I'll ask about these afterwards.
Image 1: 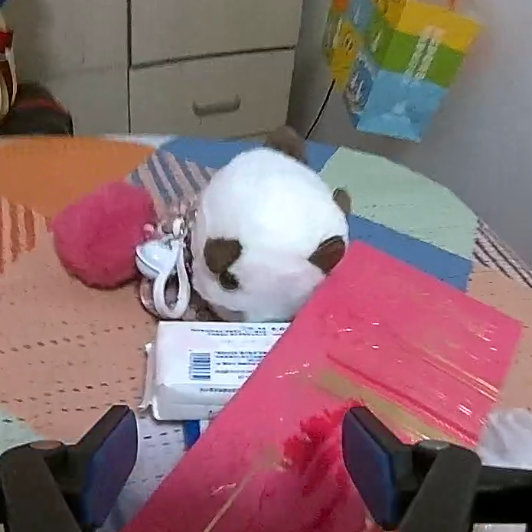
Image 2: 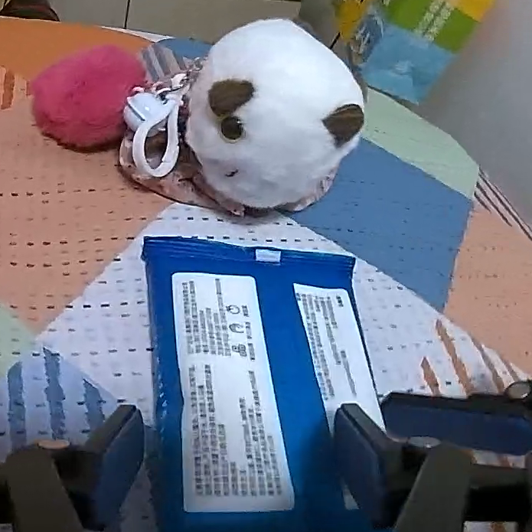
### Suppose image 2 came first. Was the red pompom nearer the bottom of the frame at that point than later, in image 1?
No.

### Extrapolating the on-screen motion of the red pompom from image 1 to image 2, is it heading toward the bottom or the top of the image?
The top.

